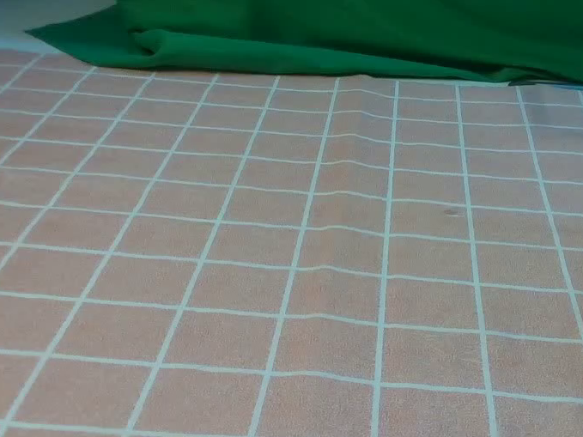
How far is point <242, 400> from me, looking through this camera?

31.5 cm

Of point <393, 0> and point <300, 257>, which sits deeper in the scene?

Point <393, 0>

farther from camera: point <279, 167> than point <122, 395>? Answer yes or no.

Yes

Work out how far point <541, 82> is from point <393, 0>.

13.4 cm

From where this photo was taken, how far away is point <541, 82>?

60.4 cm

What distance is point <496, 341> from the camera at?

34.3 cm

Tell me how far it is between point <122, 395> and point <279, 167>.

20.5 cm

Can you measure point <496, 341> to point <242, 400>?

11.7 cm

